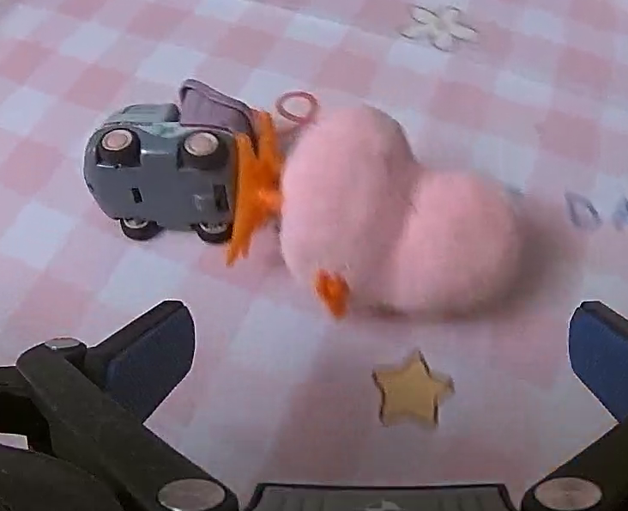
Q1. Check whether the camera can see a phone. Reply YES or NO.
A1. NO

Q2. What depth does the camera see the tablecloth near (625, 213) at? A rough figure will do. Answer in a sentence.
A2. The camera sees the tablecloth near (625, 213) at a depth of 10 inches.

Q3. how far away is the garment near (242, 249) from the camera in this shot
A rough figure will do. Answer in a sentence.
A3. I can't see the garment here.

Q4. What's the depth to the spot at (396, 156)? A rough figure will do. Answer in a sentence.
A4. The spot at (396, 156) sits 7 inches from the camera.

